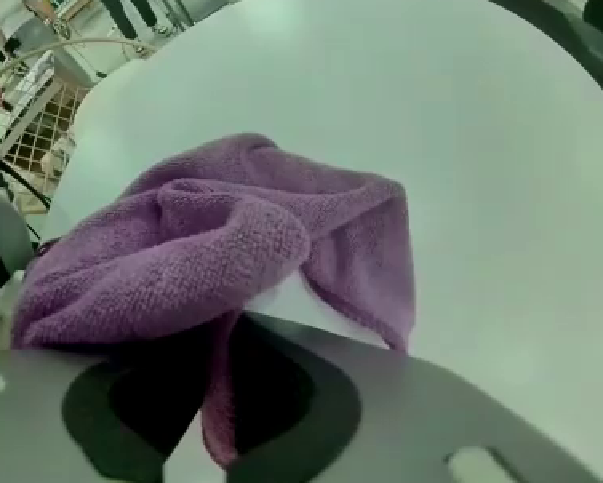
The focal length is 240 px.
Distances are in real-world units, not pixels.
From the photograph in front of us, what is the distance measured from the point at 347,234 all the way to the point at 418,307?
0.050m

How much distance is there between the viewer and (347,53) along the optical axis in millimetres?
150

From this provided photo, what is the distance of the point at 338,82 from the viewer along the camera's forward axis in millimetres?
147

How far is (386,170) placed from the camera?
0.444ft

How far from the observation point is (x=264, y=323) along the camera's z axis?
9.3 cm

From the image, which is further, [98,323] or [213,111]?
[213,111]

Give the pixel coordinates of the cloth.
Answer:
[191,242]

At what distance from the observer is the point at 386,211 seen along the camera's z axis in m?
0.128

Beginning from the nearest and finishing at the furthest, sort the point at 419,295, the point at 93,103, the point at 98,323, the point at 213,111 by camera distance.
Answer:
the point at 98,323, the point at 419,295, the point at 213,111, the point at 93,103

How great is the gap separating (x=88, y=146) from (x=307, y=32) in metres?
0.241

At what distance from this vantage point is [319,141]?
0.143 m

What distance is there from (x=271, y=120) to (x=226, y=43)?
0.345 feet

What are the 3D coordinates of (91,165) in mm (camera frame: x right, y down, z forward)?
(-197, -68, 165)

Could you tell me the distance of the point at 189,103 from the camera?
0.161 metres

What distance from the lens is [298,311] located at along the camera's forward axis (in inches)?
4.78

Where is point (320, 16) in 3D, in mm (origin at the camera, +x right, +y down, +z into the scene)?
(31, -185, 159)

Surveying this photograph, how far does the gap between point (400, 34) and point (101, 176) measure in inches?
10.99

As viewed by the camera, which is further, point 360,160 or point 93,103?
point 93,103
